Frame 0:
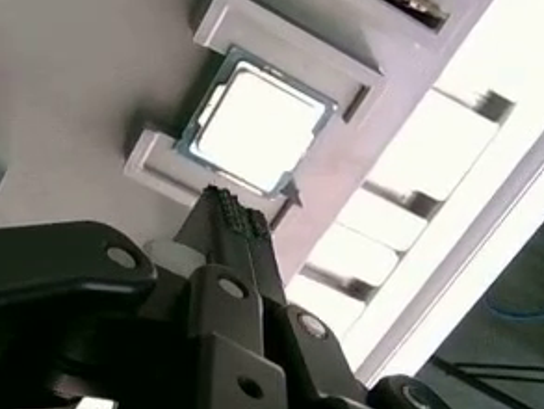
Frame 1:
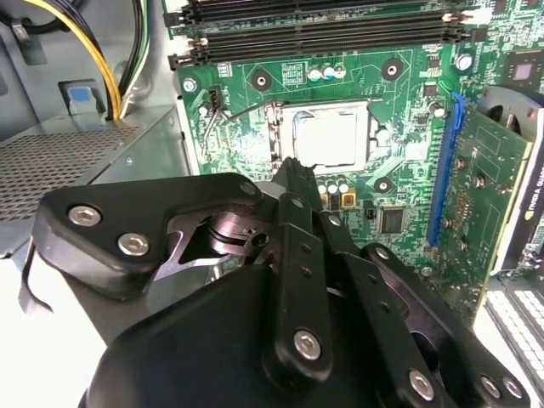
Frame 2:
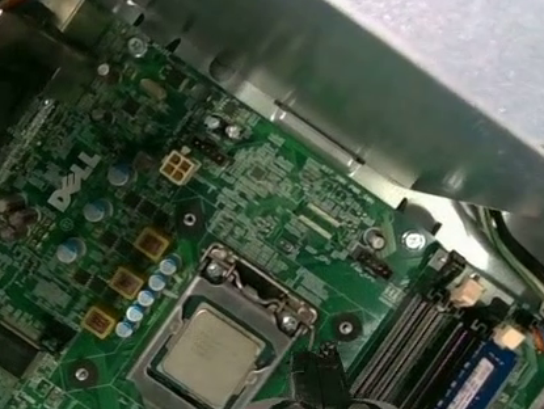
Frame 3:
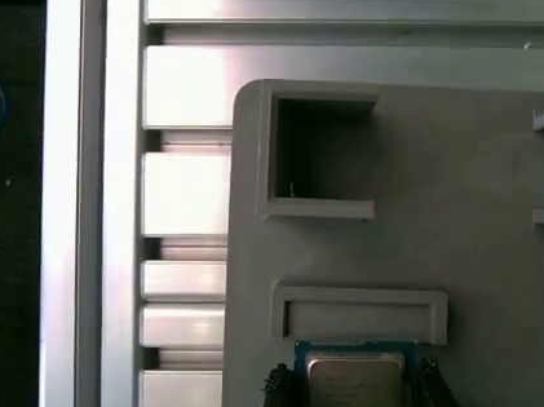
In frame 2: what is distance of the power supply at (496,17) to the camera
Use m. That's 0.062m.
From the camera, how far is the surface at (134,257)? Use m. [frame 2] Estimated at 0.207m.
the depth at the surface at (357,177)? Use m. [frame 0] About 0.257m from the camera.
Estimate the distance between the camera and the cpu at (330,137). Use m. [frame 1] Somewhere near 0.207m.
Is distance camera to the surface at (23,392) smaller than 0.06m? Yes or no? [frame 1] No
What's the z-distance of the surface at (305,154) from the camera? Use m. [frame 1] Roughly 0.214m.
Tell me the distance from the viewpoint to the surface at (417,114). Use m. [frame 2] Estimated at 0.085m.
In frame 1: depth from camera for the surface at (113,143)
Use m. 0.166m from the camera.
